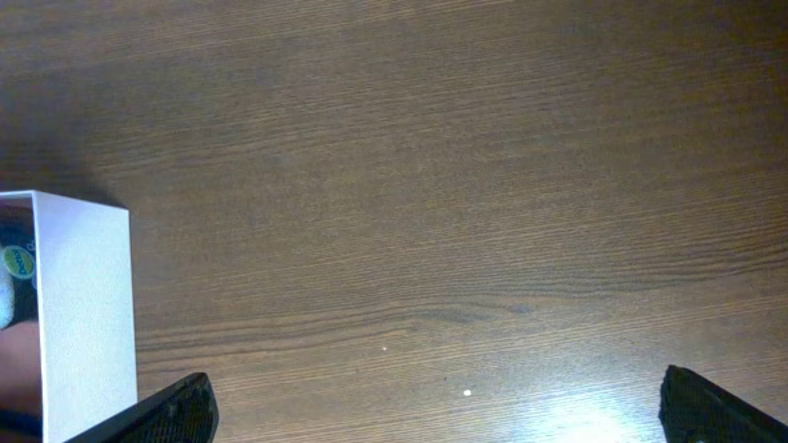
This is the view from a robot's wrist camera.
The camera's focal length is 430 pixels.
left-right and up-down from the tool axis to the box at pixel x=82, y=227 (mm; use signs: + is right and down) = [-250, 51]
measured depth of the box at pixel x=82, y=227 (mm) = 313
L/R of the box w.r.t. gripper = left
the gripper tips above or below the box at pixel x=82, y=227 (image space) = below
